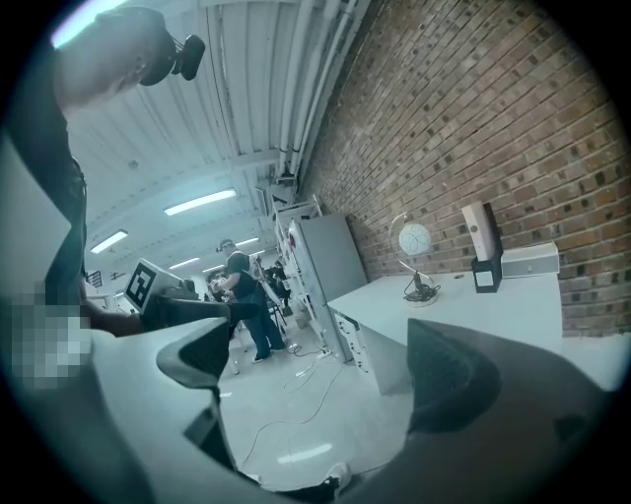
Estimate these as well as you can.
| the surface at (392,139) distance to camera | 0.76m |
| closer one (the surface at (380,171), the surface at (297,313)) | the surface at (380,171) |
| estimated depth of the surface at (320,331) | 1.72m |
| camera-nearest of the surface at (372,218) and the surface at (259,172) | the surface at (372,218) |
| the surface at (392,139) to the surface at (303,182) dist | 1.91m |
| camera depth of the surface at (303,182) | 2.47m |
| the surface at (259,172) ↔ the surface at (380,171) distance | 2.14m |
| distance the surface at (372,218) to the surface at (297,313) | 2.15m |
